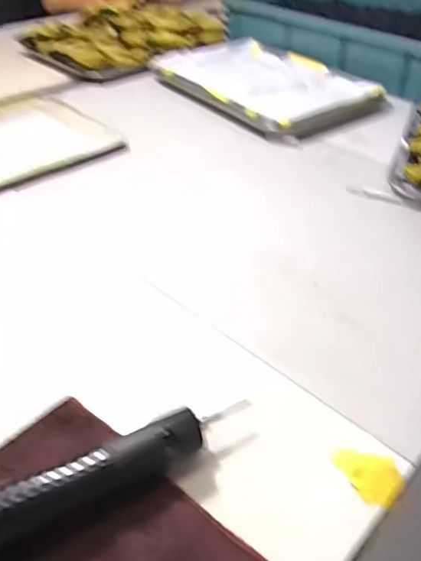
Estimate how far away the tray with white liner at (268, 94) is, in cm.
89.9
